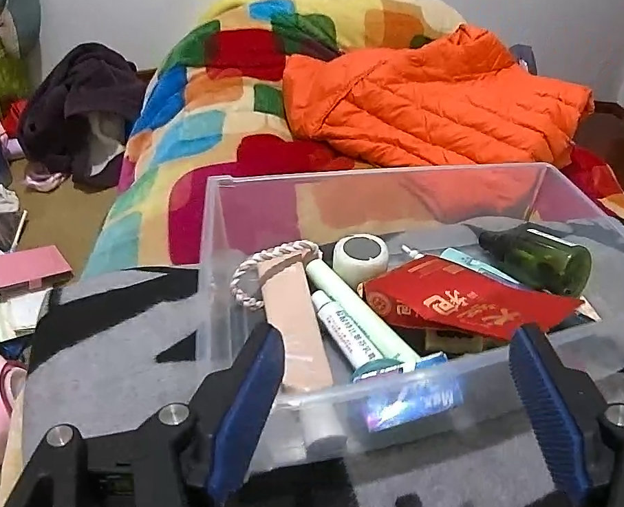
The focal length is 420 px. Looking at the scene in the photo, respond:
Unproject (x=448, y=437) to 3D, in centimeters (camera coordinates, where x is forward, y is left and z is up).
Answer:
(20.2, -6.8, -9.9)

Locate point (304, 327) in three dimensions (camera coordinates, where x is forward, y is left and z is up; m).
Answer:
(0.243, 0.005, -0.043)

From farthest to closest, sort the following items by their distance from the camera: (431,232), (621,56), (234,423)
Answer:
(621,56), (431,232), (234,423)

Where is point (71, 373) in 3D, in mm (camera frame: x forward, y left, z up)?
(233, 158, -77)

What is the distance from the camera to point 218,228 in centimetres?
24.2

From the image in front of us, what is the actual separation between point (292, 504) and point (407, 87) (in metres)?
0.559

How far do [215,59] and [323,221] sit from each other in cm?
59.8

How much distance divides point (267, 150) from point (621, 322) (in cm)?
47.2

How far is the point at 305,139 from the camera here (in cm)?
60.7

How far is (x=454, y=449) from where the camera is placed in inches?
7.75

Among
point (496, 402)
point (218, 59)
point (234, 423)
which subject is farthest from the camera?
point (218, 59)

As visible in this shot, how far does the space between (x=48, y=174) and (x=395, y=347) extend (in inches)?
36.79

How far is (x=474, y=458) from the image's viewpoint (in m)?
0.191

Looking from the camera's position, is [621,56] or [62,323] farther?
[621,56]

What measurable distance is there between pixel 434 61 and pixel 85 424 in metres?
0.657

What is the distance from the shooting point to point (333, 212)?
28.6cm

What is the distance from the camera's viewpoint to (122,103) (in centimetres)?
79.8

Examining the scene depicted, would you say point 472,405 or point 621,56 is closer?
point 472,405

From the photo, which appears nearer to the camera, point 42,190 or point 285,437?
point 285,437

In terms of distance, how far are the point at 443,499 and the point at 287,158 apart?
1.482ft

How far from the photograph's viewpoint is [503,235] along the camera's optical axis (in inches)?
11.35

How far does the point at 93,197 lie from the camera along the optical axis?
0.809 meters

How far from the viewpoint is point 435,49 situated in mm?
610
